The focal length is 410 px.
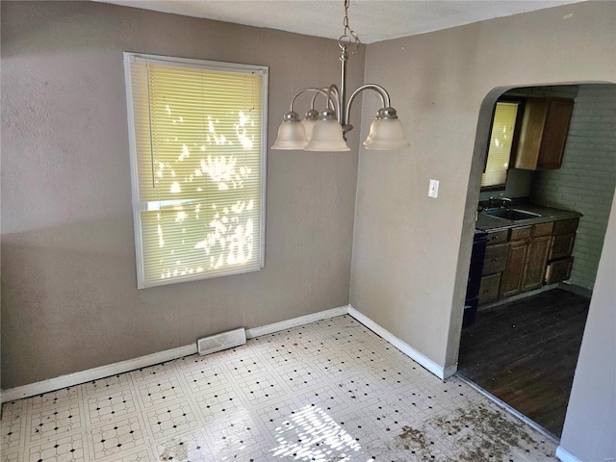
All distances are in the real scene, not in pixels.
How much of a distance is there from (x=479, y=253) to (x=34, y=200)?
318cm

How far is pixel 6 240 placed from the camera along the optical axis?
227 centimetres

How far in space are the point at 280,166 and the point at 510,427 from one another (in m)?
2.25

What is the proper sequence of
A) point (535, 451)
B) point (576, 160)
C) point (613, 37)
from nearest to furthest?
point (613, 37)
point (535, 451)
point (576, 160)

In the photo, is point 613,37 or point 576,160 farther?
point 576,160

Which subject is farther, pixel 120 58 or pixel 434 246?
pixel 434 246

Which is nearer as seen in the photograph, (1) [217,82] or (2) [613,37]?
(2) [613,37]

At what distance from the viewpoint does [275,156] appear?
298 centimetres

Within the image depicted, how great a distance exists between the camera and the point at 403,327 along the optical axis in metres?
3.16

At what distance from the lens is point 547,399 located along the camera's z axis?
2.65 metres

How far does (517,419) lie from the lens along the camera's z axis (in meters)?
2.48

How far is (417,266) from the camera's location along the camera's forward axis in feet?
9.75

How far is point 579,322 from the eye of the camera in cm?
368

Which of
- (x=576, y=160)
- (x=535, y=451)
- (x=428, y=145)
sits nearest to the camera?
(x=535, y=451)

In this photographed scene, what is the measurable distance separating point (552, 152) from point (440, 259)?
2316mm

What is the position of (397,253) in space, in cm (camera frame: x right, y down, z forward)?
(69, 17, 312)

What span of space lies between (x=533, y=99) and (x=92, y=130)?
3871mm

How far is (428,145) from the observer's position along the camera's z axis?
276 centimetres

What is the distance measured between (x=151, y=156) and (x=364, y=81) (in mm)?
1756

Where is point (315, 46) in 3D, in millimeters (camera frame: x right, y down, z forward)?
(52, -1332, 2939)

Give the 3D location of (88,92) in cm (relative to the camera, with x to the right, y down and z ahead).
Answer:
(-124, -78, 229)

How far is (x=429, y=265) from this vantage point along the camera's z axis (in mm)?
2867

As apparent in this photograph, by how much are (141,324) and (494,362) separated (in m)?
2.57
